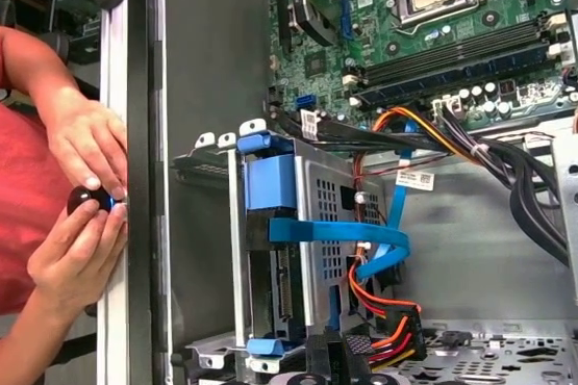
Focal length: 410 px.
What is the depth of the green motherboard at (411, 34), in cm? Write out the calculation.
Actual span ≈ 25.7 cm
Endpoints: (271, 34), (571, 34)
Span in pixels = 571 - 271 = 300 px
Depth = focal length · actual span / span in pixels = 410 · 25.7 / 300 = 35.1 cm
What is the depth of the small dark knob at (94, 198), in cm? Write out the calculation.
Actual span ≈ 4.8 cm
Endpoints: (68, 200), (111, 197)
Span in pixels = √((111 - 68)² + (200 - 197)²) = 43 px
Depth = focal length · actual span / span in pixels = 410 · 4.8 / 43 = 45.8 cm
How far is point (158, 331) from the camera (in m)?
0.230
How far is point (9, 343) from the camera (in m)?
0.550
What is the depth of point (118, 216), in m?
0.480
